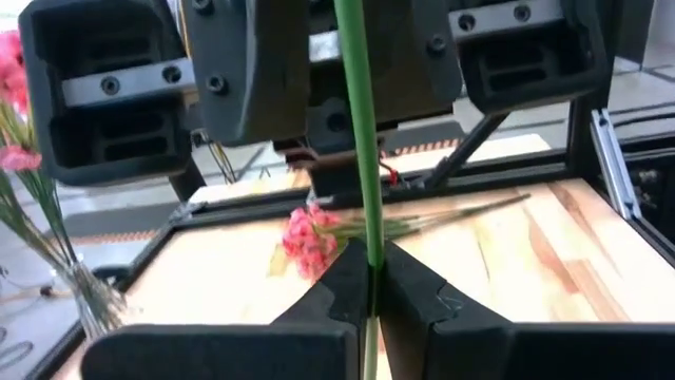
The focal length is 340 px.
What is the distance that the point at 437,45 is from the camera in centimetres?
10.2

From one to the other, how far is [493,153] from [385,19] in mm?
625

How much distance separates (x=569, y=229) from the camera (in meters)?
0.438

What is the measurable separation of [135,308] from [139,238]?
250.1 centimetres

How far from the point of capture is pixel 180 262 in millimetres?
580

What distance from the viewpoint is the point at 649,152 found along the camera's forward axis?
1.668 feet

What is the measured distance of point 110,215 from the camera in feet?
9.934

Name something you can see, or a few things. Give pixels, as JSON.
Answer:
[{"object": "green stem", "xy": [359, 126]}]

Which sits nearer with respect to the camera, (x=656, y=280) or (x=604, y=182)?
(x=656, y=280)

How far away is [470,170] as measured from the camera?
0.582 meters

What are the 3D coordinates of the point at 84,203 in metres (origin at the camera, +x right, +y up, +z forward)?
(-2.606, -0.103, 3.448)

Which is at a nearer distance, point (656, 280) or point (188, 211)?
point (656, 280)

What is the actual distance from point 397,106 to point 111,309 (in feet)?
1.440

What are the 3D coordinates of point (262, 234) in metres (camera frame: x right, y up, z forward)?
(-0.137, -0.073, 0.598)

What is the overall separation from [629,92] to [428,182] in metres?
3.202

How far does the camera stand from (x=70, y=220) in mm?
3135

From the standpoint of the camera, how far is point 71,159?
4.56 inches

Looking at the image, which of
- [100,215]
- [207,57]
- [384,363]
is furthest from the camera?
[100,215]
